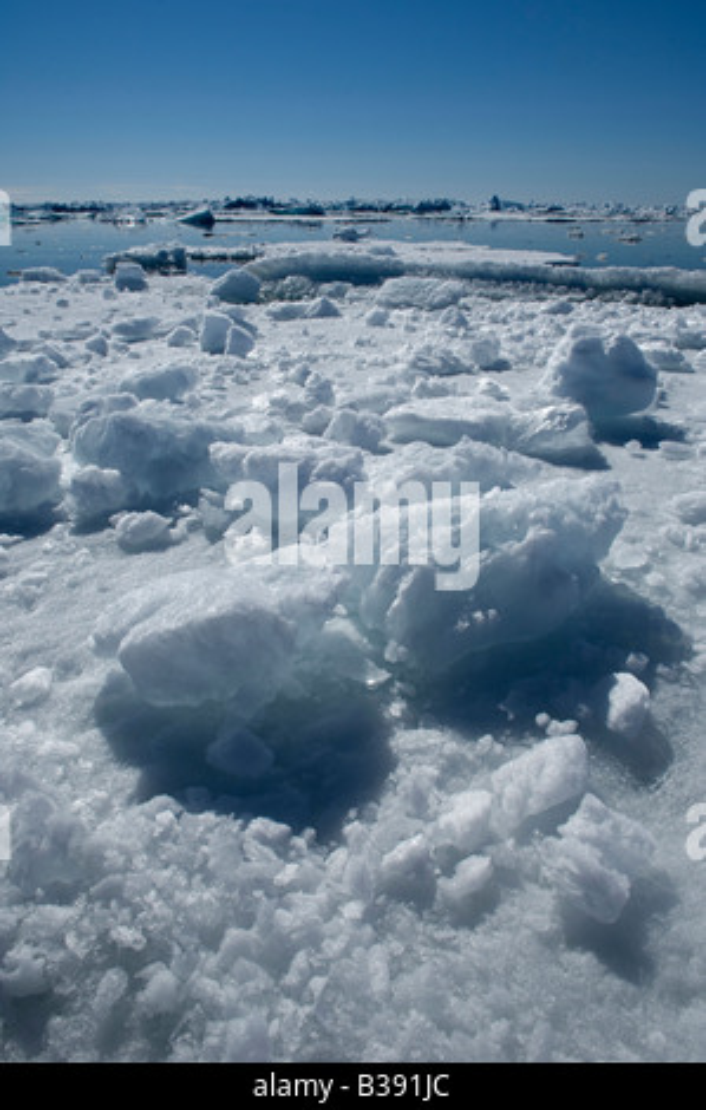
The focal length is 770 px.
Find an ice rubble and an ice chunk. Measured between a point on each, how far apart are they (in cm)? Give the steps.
Ice rubble: at (603, 376), depth ≈ 306.9 cm
Ice chunk: at (508, 577), depth ≈ 160.4 cm
Offset in the image plane ≈ 101.3 cm
Depth offset = 306.9 − 160.4 = 146.5 cm
Total distance = √(offset in the image plane² + depth offset²) = √(101.3² + 146.5²) = 178.1 cm
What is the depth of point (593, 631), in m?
1.640
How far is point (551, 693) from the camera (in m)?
1.475
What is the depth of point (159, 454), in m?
2.378
